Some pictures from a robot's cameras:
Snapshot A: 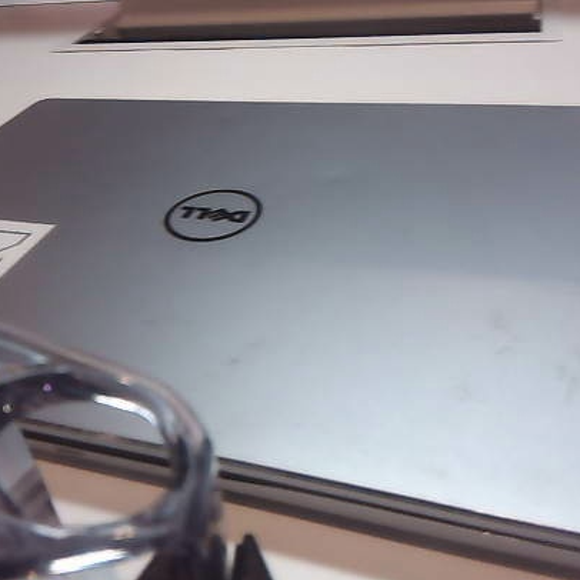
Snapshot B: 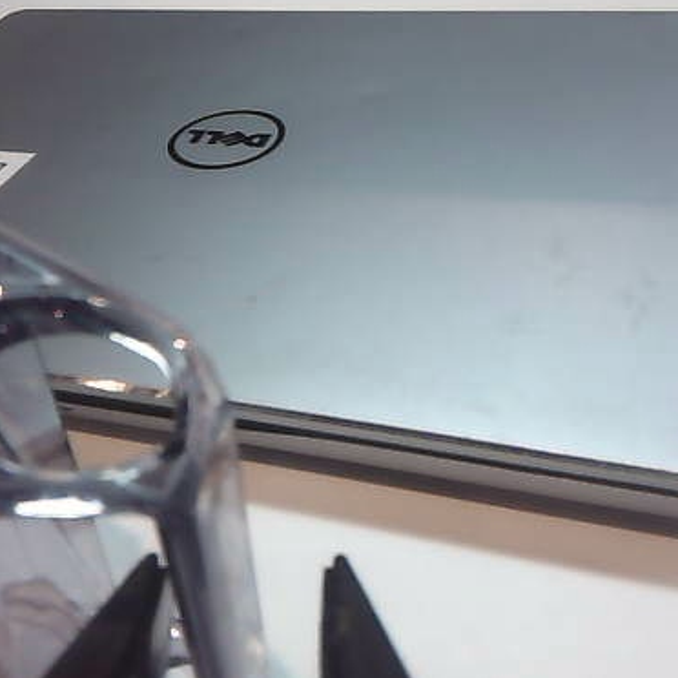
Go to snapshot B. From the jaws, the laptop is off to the right as seen in the photo.
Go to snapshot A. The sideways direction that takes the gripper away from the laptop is left.
